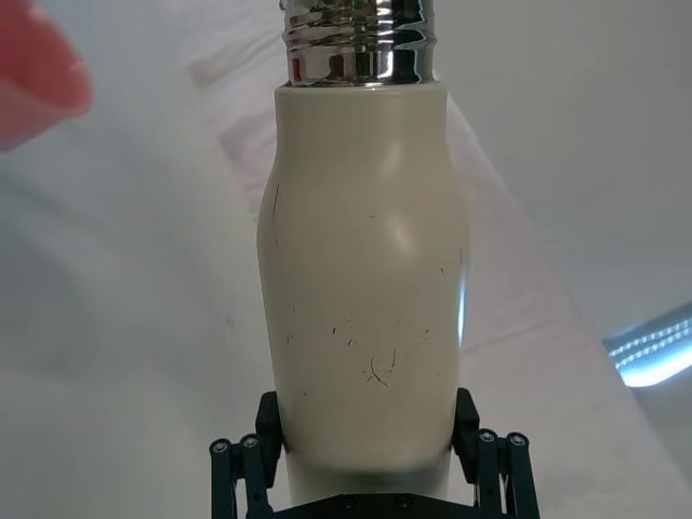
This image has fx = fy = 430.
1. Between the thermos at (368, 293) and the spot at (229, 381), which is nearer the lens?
the thermos at (368, 293)
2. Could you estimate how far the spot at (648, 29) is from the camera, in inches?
about 23.6 in
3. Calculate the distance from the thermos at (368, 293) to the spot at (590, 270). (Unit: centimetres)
about 67.2 cm
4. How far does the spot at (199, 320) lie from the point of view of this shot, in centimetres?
about 32.8 cm
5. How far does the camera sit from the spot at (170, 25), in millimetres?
about 712 mm
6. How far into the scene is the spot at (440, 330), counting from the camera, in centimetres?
about 12.5 cm
